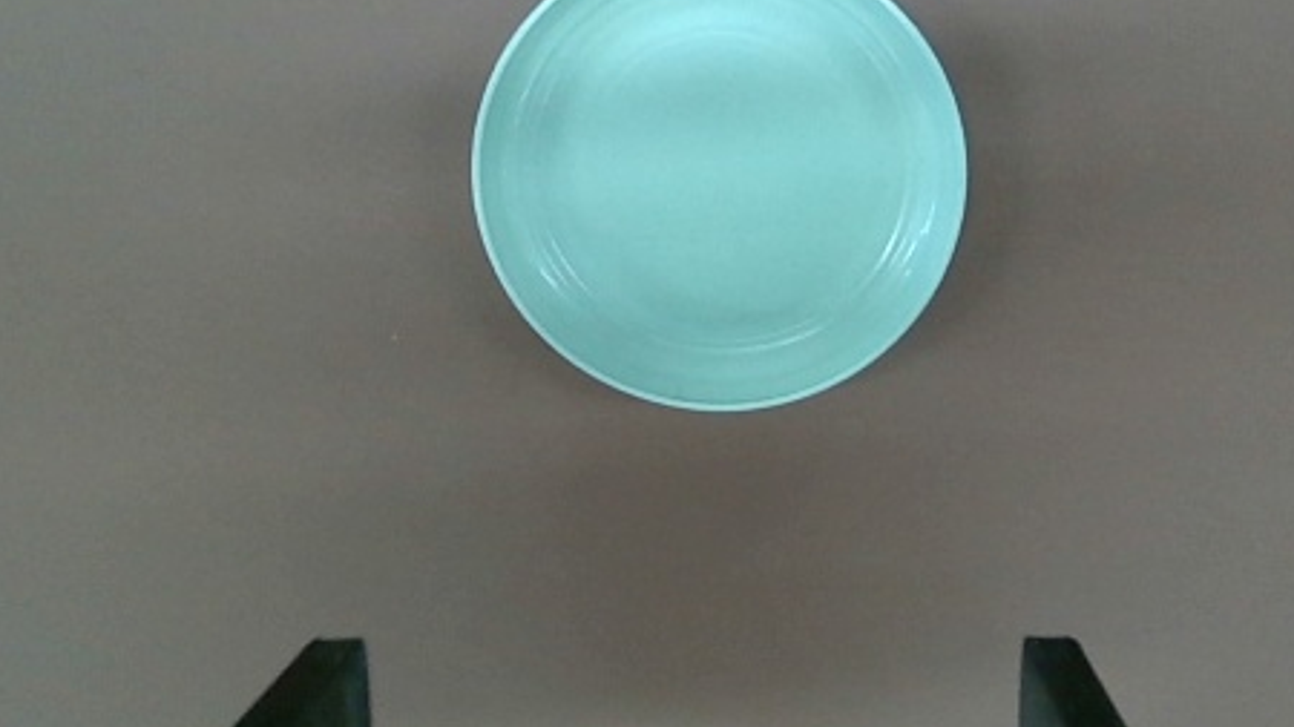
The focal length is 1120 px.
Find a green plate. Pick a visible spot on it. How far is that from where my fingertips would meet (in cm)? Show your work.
Where the fingertips would meet: at (698, 663), depth ≈ 16.4 cm
Green plate: at (717, 150), depth ≈ 46.0 cm
Ahead = object depth − fingertip depth = 46.0 − 16.4 = 29.6 cm
Right of the fingertips ≈ -1.1 cm
Down from the fingertips ≈ -10.0 cm
Total distance = √(ahead² + right² + down²) = √(29.6² + (-1.1)² + (-10.0)²) = 31.3 cm
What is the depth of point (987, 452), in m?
0.512
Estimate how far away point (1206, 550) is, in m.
0.531
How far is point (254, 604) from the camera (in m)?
0.525
